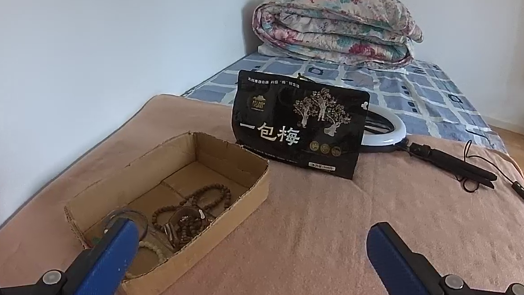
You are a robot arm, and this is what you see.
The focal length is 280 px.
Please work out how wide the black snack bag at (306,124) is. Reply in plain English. Looks like 14.5 cm.
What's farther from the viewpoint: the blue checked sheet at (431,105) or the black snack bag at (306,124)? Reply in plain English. The blue checked sheet, by depth.
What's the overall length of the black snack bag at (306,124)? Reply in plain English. I'd put the black snack bag at (306,124) at 23.3 cm.
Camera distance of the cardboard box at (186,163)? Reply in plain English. 47.6 cm from the camera.
